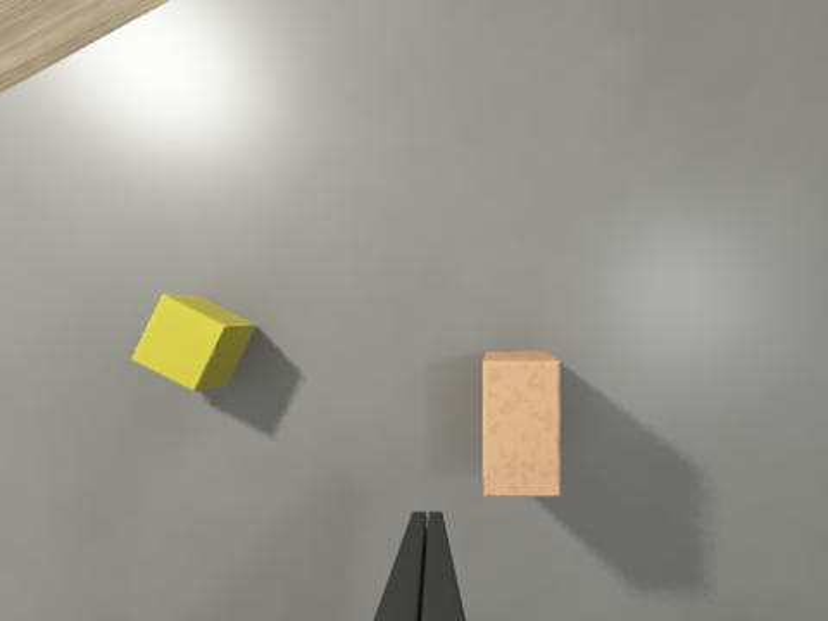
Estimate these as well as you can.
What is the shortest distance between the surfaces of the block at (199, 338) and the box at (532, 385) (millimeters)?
91
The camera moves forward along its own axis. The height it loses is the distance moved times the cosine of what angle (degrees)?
8
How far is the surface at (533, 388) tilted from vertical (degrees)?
90
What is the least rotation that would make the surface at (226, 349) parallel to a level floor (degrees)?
90
